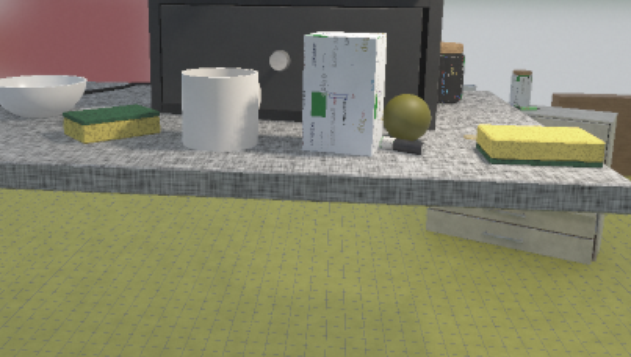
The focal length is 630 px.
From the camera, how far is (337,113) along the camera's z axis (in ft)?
2.24

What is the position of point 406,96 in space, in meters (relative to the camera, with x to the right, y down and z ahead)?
(0.105, -0.097, 0.741)

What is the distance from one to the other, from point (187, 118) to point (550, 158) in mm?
390

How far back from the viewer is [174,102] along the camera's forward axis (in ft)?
2.86

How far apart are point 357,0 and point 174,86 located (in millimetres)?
281

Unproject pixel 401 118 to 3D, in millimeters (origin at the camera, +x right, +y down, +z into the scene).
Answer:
(98, -70, 730)

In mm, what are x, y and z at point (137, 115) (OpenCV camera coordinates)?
(-216, -76, 740)

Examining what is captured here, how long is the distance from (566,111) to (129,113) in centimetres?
216.7

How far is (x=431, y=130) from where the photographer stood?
0.82 m

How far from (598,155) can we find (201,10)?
1.691 feet

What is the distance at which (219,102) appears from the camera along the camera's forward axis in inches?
26.58

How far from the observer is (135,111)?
2.473ft

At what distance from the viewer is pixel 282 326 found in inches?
76.85

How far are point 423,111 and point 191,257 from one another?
5.955 feet

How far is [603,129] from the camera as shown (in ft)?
7.75

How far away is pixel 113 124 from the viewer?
72.2 centimetres

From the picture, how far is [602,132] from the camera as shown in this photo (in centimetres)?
236.9

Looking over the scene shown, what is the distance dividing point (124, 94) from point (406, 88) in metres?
0.50
